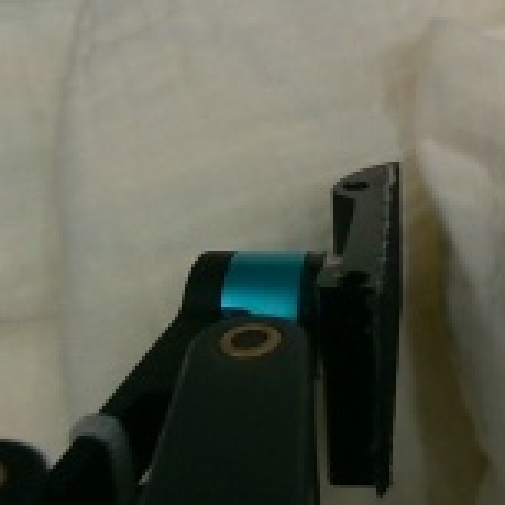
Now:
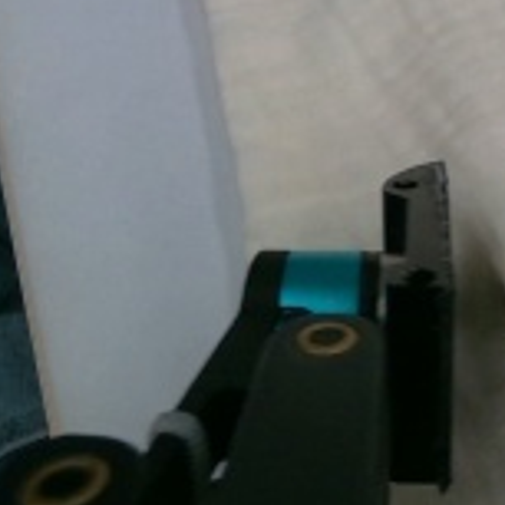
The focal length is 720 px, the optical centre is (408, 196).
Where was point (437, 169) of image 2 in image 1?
on the gripper
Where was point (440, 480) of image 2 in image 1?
on the gripper
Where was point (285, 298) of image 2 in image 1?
on the gripper
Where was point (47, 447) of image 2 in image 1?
on the gripper
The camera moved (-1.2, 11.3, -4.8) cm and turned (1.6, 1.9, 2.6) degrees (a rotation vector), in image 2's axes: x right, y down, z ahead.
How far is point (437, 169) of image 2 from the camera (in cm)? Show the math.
In image 1: it moves with the camera, so can't triangulate
Depth: about 9.8 cm
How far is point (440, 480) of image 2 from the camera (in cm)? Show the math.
In image 1: it moves with the camera, so can't triangulate
Depth: about 7.8 cm
